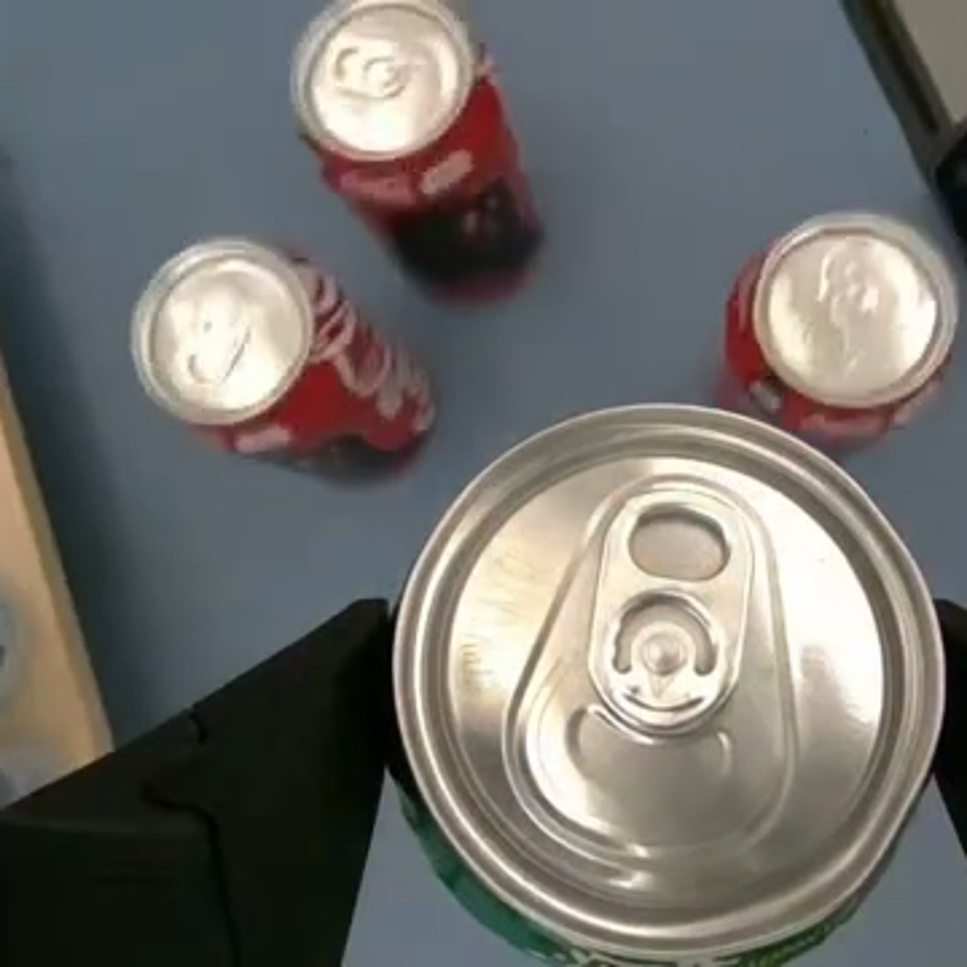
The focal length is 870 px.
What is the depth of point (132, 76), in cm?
39.3
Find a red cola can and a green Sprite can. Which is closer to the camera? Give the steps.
Red cola can: pixel (396, 95), depth ~ 25.7 cm
Green Sprite can: pixel (670, 646), depth ~ 9.4 cm
Comparison: 9.4 < 25.7
Closer to the camera: green Sprite can
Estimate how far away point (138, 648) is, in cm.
36.4
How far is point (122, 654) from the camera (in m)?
0.364
